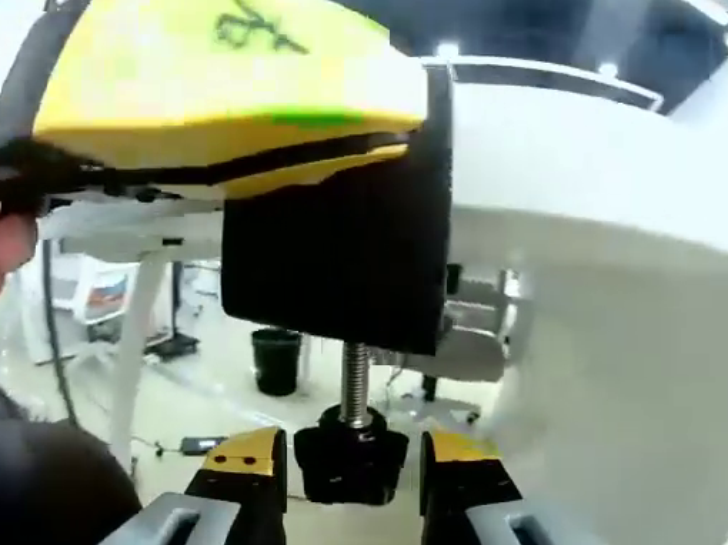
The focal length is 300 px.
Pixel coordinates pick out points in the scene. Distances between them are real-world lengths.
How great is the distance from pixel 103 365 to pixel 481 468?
1.639 m

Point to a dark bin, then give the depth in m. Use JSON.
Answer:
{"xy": [276, 360], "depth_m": 1.259}

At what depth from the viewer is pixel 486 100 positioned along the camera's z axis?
0.043 meters

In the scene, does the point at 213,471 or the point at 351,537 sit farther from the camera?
the point at 351,537

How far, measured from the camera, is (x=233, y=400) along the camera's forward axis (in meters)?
1.163

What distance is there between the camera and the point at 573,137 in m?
0.038

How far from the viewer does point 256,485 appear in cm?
6.0

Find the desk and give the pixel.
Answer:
(631, 313)

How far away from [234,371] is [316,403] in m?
0.519

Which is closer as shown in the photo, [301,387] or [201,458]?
[201,458]

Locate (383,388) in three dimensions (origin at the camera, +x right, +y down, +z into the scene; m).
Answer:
(0.092, 0.542, 1.334)

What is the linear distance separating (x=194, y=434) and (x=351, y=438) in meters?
1.126

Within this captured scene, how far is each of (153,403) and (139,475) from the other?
1.576ft

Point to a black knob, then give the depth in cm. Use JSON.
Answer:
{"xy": [351, 460], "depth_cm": 7.3}

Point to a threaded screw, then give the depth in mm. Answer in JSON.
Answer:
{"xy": [354, 371], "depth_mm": 78}

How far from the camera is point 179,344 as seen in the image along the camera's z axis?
154.4 centimetres

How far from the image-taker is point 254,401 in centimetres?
117.9

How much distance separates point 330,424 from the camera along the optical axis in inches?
3.18

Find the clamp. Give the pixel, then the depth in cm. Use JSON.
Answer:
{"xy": [330, 248], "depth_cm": 5.2}

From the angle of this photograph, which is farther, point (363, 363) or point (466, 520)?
point (363, 363)

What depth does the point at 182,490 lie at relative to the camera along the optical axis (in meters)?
0.569

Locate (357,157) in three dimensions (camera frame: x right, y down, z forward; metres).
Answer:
(-0.001, -0.018, 0.044)
